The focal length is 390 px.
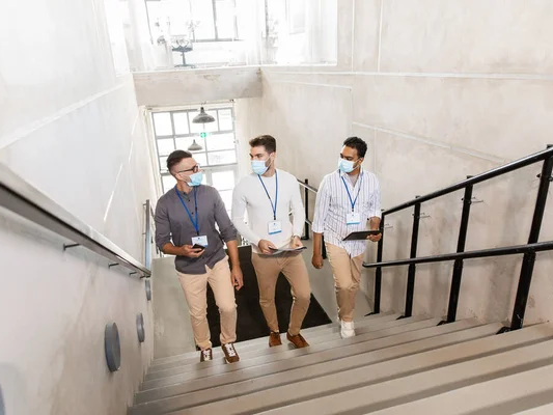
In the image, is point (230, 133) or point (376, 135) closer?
point (376, 135)

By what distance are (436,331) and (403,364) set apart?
0.72 metres

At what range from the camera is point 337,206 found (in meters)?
2.81

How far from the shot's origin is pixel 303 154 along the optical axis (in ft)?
18.2

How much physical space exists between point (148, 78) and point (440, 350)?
652 centimetres

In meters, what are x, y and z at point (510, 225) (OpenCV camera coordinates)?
(1.36, 0.10, 2.28)

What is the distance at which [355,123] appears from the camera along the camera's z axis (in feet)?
12.7

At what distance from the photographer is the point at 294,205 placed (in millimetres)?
2792

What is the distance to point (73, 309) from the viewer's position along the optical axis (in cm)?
127

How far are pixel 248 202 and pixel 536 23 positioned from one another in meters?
1.87

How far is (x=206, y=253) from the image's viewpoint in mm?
2629

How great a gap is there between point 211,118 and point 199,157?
17.4ft

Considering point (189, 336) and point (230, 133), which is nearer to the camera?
point (189, 336)

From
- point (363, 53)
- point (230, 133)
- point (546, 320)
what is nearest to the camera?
point (546, 320)

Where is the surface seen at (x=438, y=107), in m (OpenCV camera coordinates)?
(1.11, -0.69, 2.70)

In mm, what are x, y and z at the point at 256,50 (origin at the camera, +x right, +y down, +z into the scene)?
(-387, -3071, 7608)

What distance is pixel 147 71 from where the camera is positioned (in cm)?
748

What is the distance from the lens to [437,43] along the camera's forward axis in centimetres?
264

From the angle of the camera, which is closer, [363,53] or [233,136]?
[363,53]

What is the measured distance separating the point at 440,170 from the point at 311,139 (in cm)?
256

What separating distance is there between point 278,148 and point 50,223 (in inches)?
241

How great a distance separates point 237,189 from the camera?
2669mm

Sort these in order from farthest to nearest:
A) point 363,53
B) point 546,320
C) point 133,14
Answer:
point 133,14 → point 363,53 → point 546,320
